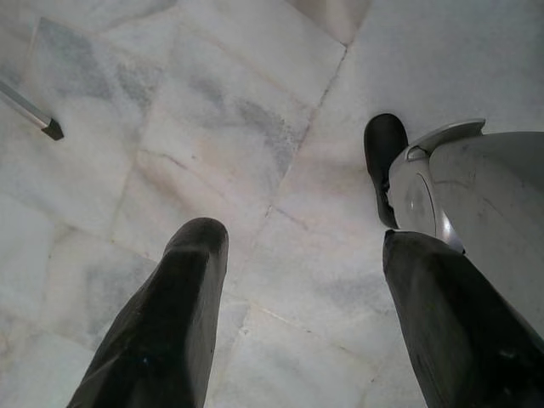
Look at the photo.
The picture puts the spot at 110,40 at a depth of 24.8 inches.
The picture puts the spot at 403,104 at a depth of 22.5 inches.
The picture puts the spot at 358,194 at a depth of 23.9 inches.
The picture puts the spot at 150,44 at a depth of 24.4 inches.
The picture puts the spot at 428,259 at a depth of 3.0 inches.
